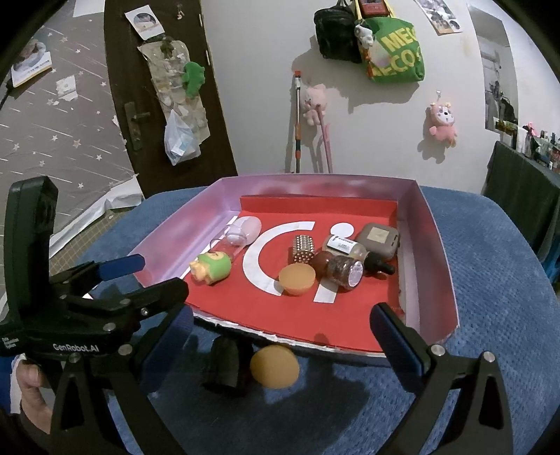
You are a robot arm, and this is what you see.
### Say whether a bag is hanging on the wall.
Yes, there is a bag hanging on the wall.

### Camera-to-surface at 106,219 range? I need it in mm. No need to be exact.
681 millimeters

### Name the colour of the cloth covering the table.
Blue

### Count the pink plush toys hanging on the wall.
There are two pink plush toys hanging on the wall.

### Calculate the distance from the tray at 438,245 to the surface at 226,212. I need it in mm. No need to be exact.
337 millimeters

